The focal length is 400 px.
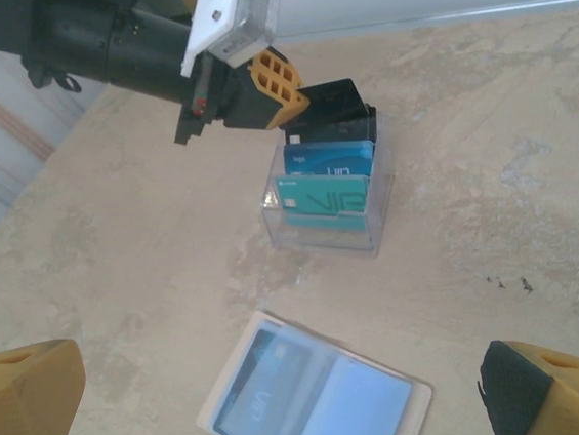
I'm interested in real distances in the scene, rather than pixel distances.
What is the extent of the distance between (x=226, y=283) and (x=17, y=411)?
0.33 m

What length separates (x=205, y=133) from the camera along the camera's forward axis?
1.850 ft

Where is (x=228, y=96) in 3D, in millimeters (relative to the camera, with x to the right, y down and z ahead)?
(-46, -90, 298)

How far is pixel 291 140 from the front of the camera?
1.314 feet

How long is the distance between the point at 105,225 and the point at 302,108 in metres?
0.34

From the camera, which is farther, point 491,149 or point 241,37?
point 491,149

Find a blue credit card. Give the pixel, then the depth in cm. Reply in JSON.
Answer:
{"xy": [262, 396], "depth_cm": 32.1}

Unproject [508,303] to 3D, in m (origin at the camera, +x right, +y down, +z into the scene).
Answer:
(0.160, 0.063, 0.298)

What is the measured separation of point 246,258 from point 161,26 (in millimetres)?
227

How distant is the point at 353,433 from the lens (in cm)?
28.5

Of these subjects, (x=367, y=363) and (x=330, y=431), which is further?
(x=367, y=363)

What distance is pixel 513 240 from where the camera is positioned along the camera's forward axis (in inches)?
12.66

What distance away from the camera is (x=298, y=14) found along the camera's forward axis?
68.7cm

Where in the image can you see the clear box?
[329,232]

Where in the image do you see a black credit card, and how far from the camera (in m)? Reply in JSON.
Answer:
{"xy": [339, 97], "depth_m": 0.352}

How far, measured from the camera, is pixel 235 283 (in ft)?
1.32

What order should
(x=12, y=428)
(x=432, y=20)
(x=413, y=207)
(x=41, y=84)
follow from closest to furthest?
(x=12, y=428), (x=41, y=84), (x=413, y=207), (x=432, y=20)

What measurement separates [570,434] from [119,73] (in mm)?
298

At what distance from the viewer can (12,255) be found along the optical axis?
0.58 metres

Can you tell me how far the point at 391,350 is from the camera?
0.31 metres
